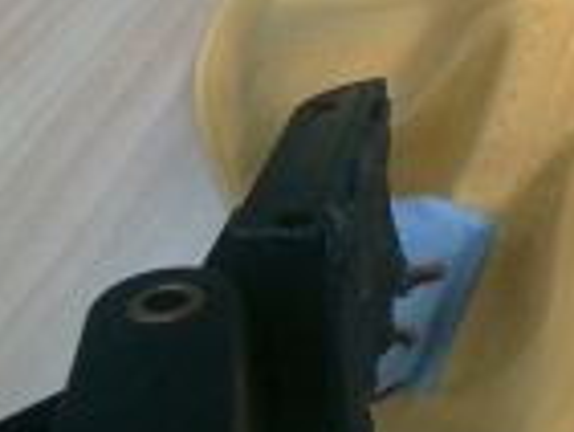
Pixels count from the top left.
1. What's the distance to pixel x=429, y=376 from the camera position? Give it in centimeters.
Somewhere near 15.0 cm.
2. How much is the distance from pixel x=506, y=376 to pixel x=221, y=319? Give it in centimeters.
The distance is about 9.4 cm.
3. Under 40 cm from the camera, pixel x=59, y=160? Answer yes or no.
yes
